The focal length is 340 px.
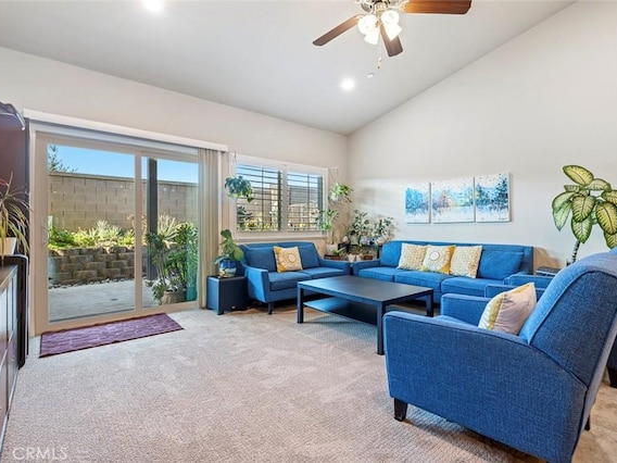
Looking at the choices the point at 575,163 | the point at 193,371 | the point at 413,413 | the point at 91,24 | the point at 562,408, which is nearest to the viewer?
the point at 562,408

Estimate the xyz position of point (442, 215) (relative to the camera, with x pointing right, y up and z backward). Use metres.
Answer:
(2.03, 0.24, -5.05)

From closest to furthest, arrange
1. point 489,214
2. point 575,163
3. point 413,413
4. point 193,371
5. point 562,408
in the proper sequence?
point 562,408 → point 413,413 → point 193,371 → point 575,163 → point 489,214

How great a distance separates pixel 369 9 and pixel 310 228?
382 cm

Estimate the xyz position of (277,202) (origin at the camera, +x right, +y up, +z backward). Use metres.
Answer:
(-0.50, 0.47, -5.59)

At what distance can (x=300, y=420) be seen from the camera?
6.57 feet

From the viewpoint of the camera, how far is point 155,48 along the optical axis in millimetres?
3599

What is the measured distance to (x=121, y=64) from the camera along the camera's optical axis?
3782 mm

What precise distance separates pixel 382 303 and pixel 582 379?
1722 millimetres

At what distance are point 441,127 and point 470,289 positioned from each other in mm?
2553

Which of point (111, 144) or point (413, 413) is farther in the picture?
point (111, 144)

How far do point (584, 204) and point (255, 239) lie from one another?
4142 millimetres

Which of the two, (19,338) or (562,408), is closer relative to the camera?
(562,408)

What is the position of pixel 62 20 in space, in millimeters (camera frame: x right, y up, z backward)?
(-2197, 1890, -3119)

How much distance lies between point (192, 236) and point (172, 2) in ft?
8.96

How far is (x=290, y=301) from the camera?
5.01 m

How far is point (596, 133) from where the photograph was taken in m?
3.71

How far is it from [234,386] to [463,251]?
343cm

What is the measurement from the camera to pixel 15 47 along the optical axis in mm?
3390

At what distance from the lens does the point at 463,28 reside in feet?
13.0

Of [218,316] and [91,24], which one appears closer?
[91,24]

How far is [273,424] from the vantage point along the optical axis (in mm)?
1966

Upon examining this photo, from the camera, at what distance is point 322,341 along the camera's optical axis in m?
3.31
